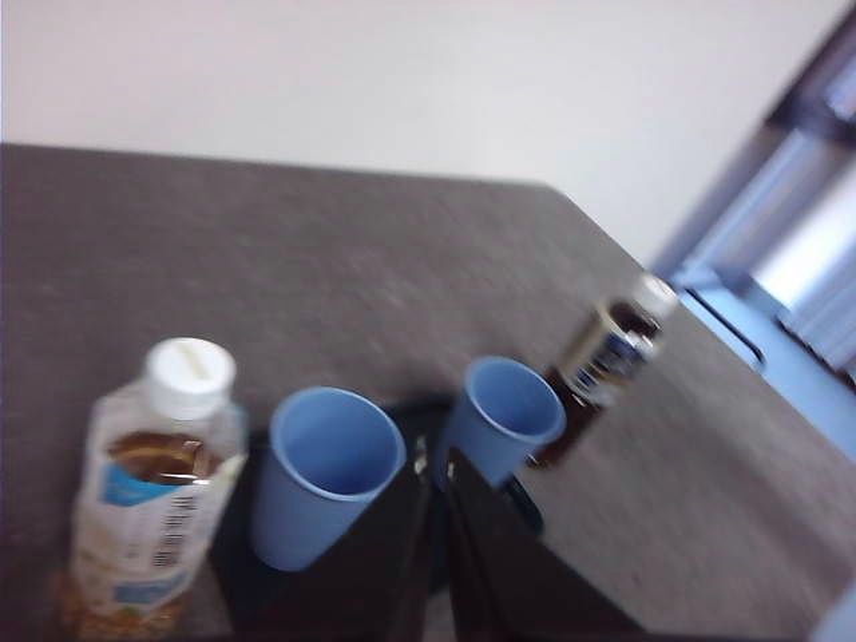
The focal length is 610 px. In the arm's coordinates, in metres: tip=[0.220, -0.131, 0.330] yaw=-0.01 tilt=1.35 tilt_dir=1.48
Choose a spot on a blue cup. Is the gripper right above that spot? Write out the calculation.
Blue cup: at (337, 448)
Going straight down, the gripper lands: below the image
Gap right in the image ≈ 0.009 m
Gap up in the image ≈ 0.217 m
Image right, in the arm's axes = (cos(yaw), sin(yaw)) = (cos(-0.01), sin(-0.01)) = (1.000, -0.010)
Image up, in the arm's axes = (-sin(yaw), cos(yaw)) = (0.010, 1.000)
Move = gap right × image right + gap up × image up = 0.009 × (1.000, -0.010) + 0.217 × (0.010, 1.000) = (0.011, 0.217) m
New position = tip + move = (0.220, -0.131) + (0.011, 0.217) = (0.231, 0.086) m
Distance to move = √(0.011² + 0.217²) = 0.217 m
Lined up (within 0.02 m)? 0.217 ≥ 0.02, so no
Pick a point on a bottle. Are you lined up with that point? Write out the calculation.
Bottle: at (167, 435)
Going straight down, the gripper lands: below the image
Gap right in the image ≈ -0.075 m
Gap up in the image ≈ 0.095 m
Image right, in the arm's axes = (cos(yaw), sin(yaw)) = (cos(-0.01), sin(-0.01)) = (1.000, -0.010)
Image up, in the arm's axes = (-sin(yaw), cos(yaw)) = (0.010, 1.000)
Move = gap right × image right + gap up × image up = -0.075 × (1.000, -0.010) + 0.095 × (0.010, 1.000) = (-0.074, 0.096) m
New position = tip + move = (0.220, -0.131) + (-0.074, 0.096) = (0.146, -0.035) m
Distance to move = √((-0.074)² + 0.096²) = 0.121 m
Lined up (within 0.02 m)? 0.121 ≥ 0.02, so no
